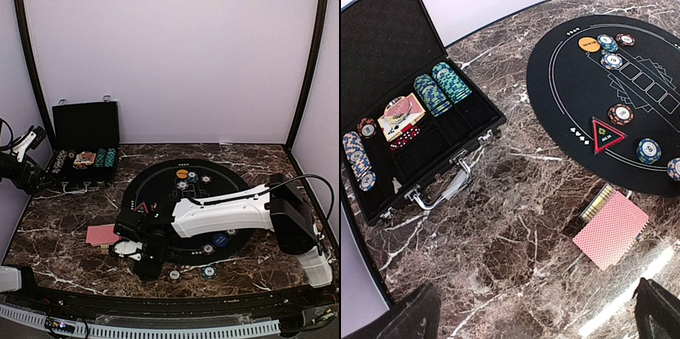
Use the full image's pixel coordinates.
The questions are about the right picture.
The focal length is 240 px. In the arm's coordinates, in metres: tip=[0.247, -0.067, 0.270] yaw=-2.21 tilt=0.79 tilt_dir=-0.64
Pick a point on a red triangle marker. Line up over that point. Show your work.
Red triangle marker: at (607, 134)
Where the gripper would land: (537, 272)
Gap right in the picture: about 0.126 m
Gap up in the picture: about 0.219 m
Picture right, in the arm's axes = (cos(yaw), sin(yaw)) = (cos(-2.21), sin(-2.21)) = (-0.597, -0.803)
Picture up, in the arm's axes = (-sin(yaw), cos(yaw)) = (0.803, -0.597)
Move = gap right * picture right + gap up * picture up = 0.126 * (-0.597, -0.803) + 0.219 * (0.803, -0.597) = (0.101, -0.232) m
Goal = tip + move = (0.247, -0.067) + (0.101, -0.232) = (0.348, -0.299) m
Length of the move = sqrt(0.101^2 + (-0.232)^2) = 0.253 m
Lined up before moving (within 0.02 m)? 0.253 >= 0.02, so no
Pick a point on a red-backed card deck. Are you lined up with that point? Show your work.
Red-backed card deck: at (611, 229)
Where the gripper would land: (537, 272)
Gap right in the picture: about 0.102 m
Gap up in the picture: about 0.055 m
Picture right, in the arm's axes = (cos(yaw), sin(yaw)) = (cos(-2.21), sin(-2.21)) = (-0.597, -0.803)
Picture up, in the arm's axes = (-sin(yaw), cos(yaw)) = (0.803, -0.597)
Move = gap right * picture right + gap up * picture up = 0.102 * (-0.597, -0.803) + 0.055 * (0.803, -0.597) = (-0.017, -0.115) m
Goal = tip + move = (0.247, -0.067) + (-0.017, -0.115) = (0.230, -0.182) m
Length of the move = sqrt((-0.017)^2 + (-0.115)^2) = 0.116 m
Lined up (within 0.02 m)? 0.116 >= 0.02, so no
